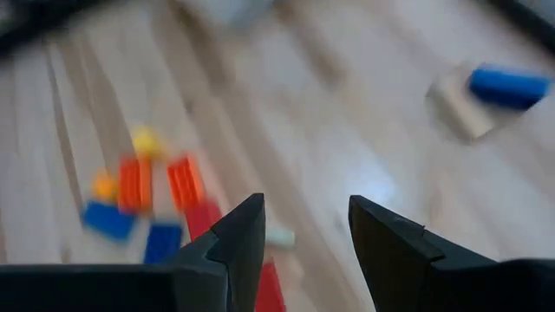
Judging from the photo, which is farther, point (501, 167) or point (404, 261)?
point (501, 167)

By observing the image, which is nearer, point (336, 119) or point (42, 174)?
point (336, 119)

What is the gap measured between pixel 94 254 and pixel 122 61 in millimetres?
292

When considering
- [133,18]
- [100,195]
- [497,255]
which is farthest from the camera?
[133,18]

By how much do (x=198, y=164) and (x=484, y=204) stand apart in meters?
0.318

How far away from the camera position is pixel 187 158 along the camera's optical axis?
0.338 metres

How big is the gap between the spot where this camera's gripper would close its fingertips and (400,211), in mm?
218

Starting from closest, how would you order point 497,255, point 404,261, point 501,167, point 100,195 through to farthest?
point 404,261 < point 497,255 < point 501,167 < point 100,195

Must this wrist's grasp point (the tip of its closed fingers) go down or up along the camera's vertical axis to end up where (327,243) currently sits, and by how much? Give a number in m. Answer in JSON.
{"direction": "down", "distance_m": 0.072}

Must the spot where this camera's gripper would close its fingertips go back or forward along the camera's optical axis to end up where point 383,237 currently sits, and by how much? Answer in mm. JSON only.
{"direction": "back", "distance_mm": 32}

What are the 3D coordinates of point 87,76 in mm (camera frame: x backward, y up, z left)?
(-451, 132, 314)

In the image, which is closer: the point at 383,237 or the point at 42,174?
the point at 383,237

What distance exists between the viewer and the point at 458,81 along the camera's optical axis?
0.311 m

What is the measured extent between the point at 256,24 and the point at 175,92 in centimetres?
15.5

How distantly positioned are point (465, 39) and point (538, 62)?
0.259ft

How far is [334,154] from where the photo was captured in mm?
327

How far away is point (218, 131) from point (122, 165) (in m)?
0.126

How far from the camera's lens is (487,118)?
0.292 metres

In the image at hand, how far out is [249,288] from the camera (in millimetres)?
82

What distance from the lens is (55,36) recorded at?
502 millimetres

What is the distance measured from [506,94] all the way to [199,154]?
1.149ft

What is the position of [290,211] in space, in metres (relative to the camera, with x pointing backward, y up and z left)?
(-0.314, -0.060, -0.011)

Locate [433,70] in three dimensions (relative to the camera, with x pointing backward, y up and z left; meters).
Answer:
(-0.337, 0.105, -0.183)

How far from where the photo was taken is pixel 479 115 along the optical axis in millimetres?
294

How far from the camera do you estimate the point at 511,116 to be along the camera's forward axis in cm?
30.1

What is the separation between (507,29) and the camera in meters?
0.335

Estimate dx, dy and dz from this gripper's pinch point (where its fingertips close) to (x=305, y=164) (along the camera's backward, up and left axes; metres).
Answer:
(-0.220, 0.011, -0.018)
